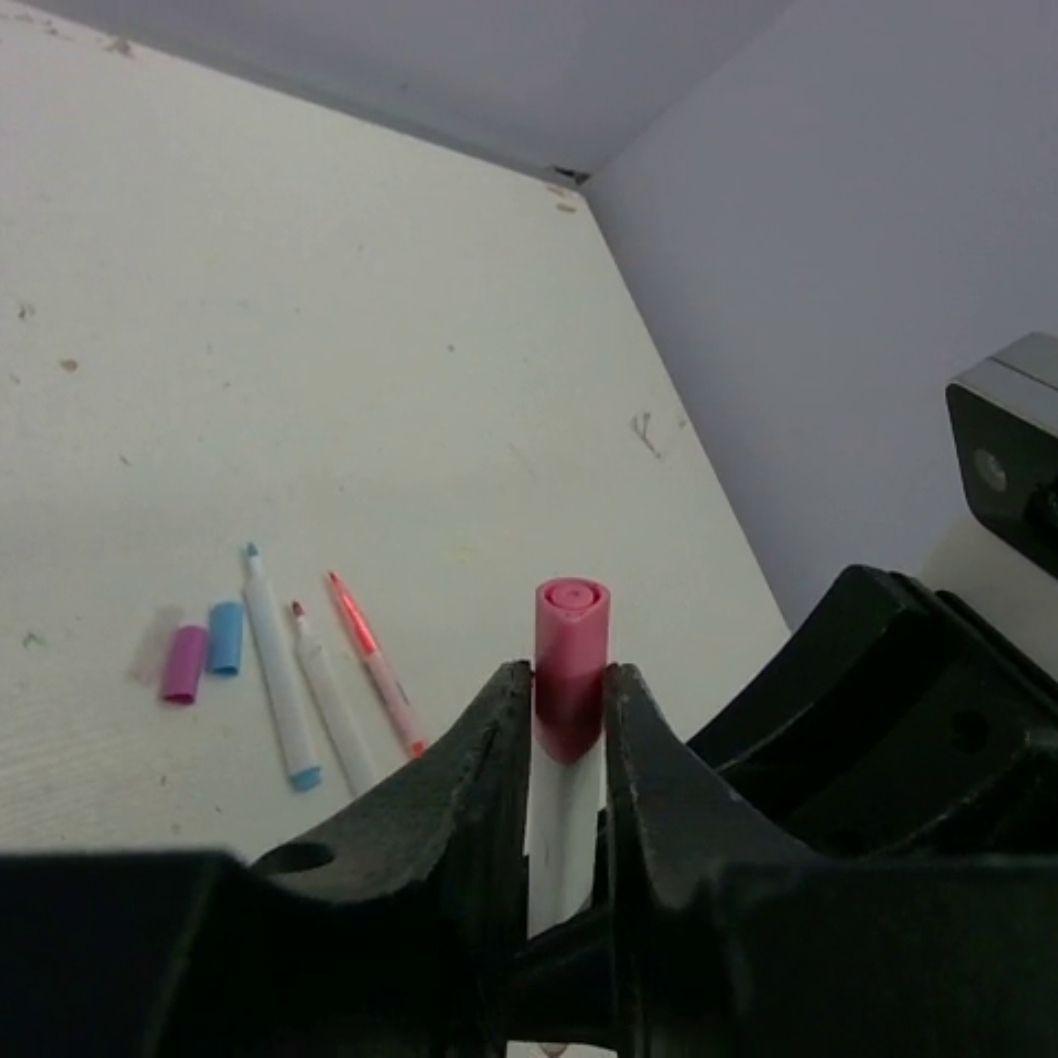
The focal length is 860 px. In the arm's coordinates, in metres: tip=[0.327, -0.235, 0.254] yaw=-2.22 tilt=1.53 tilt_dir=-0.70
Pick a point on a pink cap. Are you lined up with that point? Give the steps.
Pink cap: pixel (574, 607)
Where the gripper would land if lowered vertically: (70, 929)
Gap right in the picture ≈ -0.012 m (measured in the arm's xy plane; from this camera angle, the point appears right of the landing spot)
Gap up in the picture ≈ 0.003 m
Picture right, in the arm's axes = (cos(yaw), sin(yaw)) = (cos(-2.22), sin(-2.22)) = (-0.605, -0.797)
Picture up, in the arm's axes = (-sin(yaw), cos(yaw)) = (0.797, -0.605)
Move = gap right * picture right + gap up * picture up = -0.012 * (-0.605, -0.797) + 0.003 * (0.797, -0.605) = (0.010, 0.008) m
New position = tip + move = (0.327, -0.235) + (0.010, 0.008) = (0.337, -0.227) m
Length of the move = sqrt(0.010^2 + 0.008^2) = 0.013 m
Lined up (within 0.02 m)? 0.013 < 0.02, so yes
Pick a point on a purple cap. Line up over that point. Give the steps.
Purple cap: pixel (190, 640)
Where the gripper would land if lowered vertically: (70, 929)
Gap right in the picture ≈ 0.004 m
Gap up in the picture ≈ 0.110 m
Picture right, in the arm's axes = (cos(yaw), sin(yaw)) = (cos(-2.22), sin(-2.22)) = (-0.605, -0.797)
Picture up, in the arm's axes = (-sin(yaw), cos(yaw)) = (0.797, -0.605)
Move = gap right * picture right + gap up * picture up = 0.004 * (-0.605, -0.797) + 0.110 * (0.797, -0.605) = (0.085, -0.070) m
New position = tip + move = (0.327, -0.235) + (0.085, -0.070) = (0.412, -0.305) m
Length of the move = sqrt(0.085^2 + (-0.070)^2) = 0.110 m
Lined up already (within 0.02 m)? 0.110 >= 0.02, so no
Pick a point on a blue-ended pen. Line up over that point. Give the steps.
Blue-ended pen: pixel (289, 710)
Where the gripper would land if lowered vertically: (70, 929)
Gap right in the picture ≈ 0.052 m
Gap up in the picture ≈ 0.096 m
Picture right, in the arm's axes = (cos(yaw), sin(yaw)) = (cos(-2.22), sin(-2.22)) = (-0.605, -0.797)
Picture up, in the arm's axes = (-sin(yaw), cos(yaw)) = (0.797, -0.605)
Move = gap right * picture right + gap up * picture up = 0.052 * (-0.605, -0.797) + 0.096 * (0.797, -0.605) = (0.045, -0.100) m
New position = tip + move = (0.327, -0.235) + (0.045, -0.100) = (0.372, -0.335) m
Length of the move = sqrt(0.045^2 + (-0.100)^2) = 0.110 m
Lined up already (within 0.02 m)? 0.110 >= 0.02, so no
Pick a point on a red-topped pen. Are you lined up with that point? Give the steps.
Red-topped pen: pixel (391, 695)
Where the gripper would land if lowered vertically: (70, 929)
Gap right in the picture ≈ 0.101 m
Gap up in the picture ≈ 0.123 m
Picture right, in the arm's axes = (cos(yaw), sin(yaw)) = (cos(-2.22), sin(-2.22)) = (-0.605, -0.797)
Picture up, in the arm's axes = (-sin(yaw), cos(yaw)) = (0.797, -0.605)
Move = gap right * picture right + gap up * picture up = 0.101 * (-0.605, -0.797) + 0.123 * (0.797, -0.605) = (0.037, -0.155) m
New position = tip + move = (0.327, -0.235) + (0.037, -0.155) = (0.364, -0.390) m
Length of the move = sqrt(0.037^2 + (-0.155)^2) = 0.159 m
Lined up (within 0.02 m)? 0.159 >= 0.02, so no
